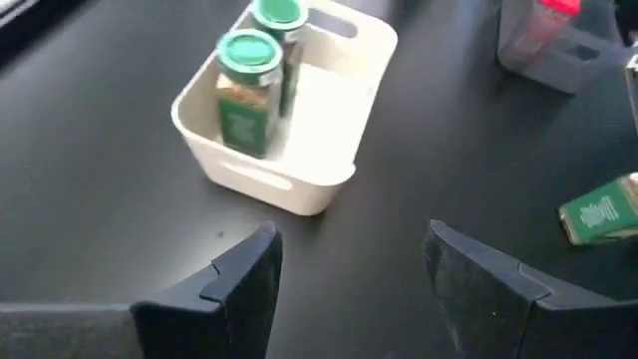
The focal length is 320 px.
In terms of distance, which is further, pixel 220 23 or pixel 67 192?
pixel 220 23

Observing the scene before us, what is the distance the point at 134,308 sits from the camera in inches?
1.39

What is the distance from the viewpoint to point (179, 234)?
0.271 metres

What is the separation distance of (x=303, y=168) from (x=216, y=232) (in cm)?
10.0

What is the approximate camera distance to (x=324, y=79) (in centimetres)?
37.4

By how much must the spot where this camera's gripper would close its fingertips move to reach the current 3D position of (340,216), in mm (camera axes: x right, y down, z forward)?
(7, 13, 194)

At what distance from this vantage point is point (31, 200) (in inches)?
10.36

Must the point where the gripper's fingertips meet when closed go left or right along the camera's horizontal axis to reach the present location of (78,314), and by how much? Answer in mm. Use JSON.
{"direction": "left", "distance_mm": 37}

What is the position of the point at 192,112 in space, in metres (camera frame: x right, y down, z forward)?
(-0.100, -0.055, 0.250)

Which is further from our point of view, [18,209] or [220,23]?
[220,23]

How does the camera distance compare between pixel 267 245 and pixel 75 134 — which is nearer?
pixel 267 245

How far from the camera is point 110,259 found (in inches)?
9.97

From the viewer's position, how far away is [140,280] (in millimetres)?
250

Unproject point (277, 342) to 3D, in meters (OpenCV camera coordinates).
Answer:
(-0.034, 0.123, 0.247)

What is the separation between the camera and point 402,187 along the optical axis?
330 millimetres

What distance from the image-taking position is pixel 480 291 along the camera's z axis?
0.072 metres

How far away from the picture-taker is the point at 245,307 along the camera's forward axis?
0.224ft

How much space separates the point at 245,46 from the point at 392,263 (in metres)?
0.216

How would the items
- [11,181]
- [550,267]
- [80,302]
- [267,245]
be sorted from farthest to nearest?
1. [550,267]
2. [11,181]
3. [80,302]
4. [267,245]

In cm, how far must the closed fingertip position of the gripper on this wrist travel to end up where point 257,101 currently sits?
16.2

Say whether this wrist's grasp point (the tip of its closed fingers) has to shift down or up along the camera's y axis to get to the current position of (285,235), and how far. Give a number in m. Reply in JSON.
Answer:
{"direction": "down", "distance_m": 0.028}

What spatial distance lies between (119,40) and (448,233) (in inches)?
16.14

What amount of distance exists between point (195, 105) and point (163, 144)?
8.2 cm

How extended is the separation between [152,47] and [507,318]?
1.358 ft

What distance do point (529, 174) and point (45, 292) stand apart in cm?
47.2

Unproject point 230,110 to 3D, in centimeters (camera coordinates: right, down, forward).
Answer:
(-7.2, -5.7, 25.3)

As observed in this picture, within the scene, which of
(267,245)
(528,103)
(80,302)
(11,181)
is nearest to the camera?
(267,245)
